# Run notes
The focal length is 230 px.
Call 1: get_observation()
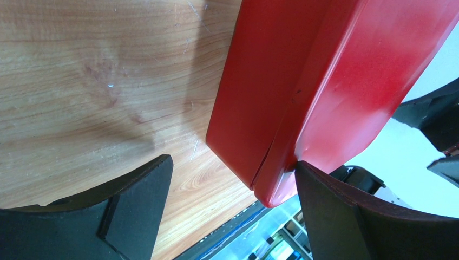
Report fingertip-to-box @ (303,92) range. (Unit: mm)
64 mm.
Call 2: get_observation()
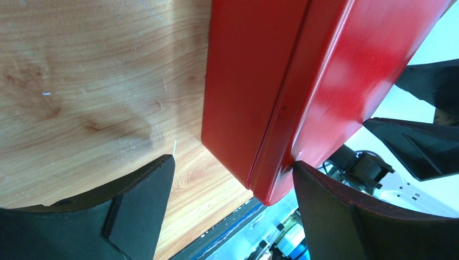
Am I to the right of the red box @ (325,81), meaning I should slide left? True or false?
False.
